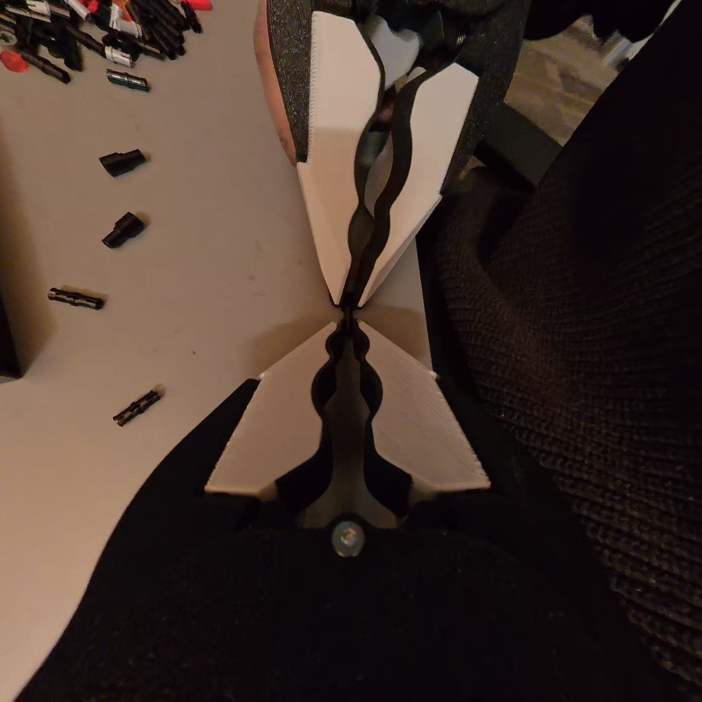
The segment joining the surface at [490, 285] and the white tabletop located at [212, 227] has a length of 15.2 centimetres.
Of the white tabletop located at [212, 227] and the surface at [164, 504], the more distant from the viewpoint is the white tabletop located at [212, 227].
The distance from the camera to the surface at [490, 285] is 16.9 centimetres.
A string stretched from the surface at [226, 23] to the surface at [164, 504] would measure 25.7 centimetres.
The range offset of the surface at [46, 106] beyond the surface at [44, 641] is 3.7 centimetres.
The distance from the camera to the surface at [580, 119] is 163.1 centimetres.
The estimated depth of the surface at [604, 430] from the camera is 12.1 centimetres.
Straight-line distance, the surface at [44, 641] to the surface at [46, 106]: 21.3 centimetres.
